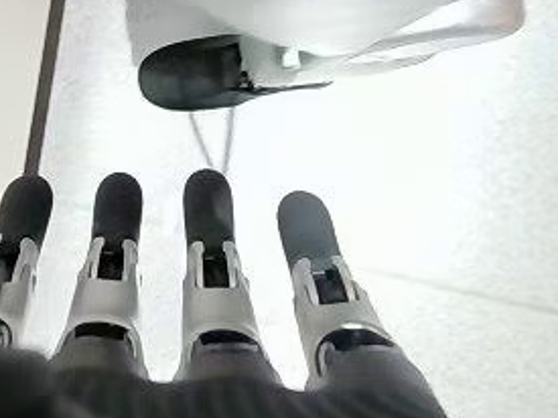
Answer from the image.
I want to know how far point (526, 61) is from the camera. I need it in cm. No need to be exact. 59 centimeters
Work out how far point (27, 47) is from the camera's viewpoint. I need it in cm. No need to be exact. 46 centimeters
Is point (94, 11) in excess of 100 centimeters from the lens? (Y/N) N
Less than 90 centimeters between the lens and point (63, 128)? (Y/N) Y
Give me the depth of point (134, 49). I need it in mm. 565 millimeters
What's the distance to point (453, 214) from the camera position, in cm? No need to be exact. 61 centimeters
